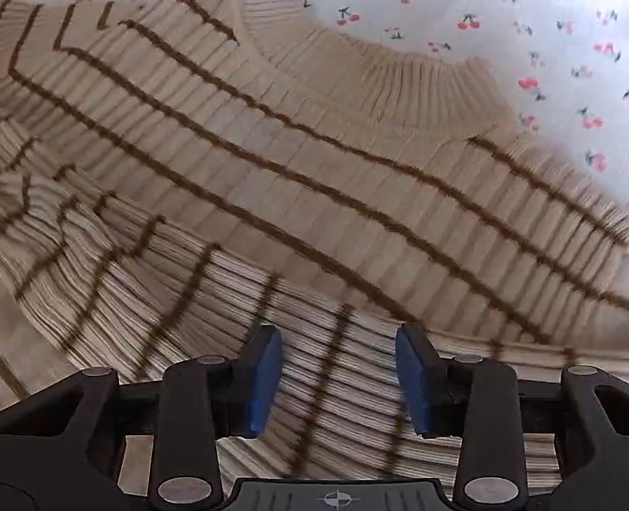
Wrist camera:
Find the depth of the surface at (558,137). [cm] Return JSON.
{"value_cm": 24.3}
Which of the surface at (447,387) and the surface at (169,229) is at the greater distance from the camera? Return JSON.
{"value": "surface at (169,229)"}
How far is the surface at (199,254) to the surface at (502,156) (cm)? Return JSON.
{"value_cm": 13.8}
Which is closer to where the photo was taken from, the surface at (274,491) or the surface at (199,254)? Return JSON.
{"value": "surface at (274,491)"}
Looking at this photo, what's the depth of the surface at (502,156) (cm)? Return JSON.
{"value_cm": 22.1}
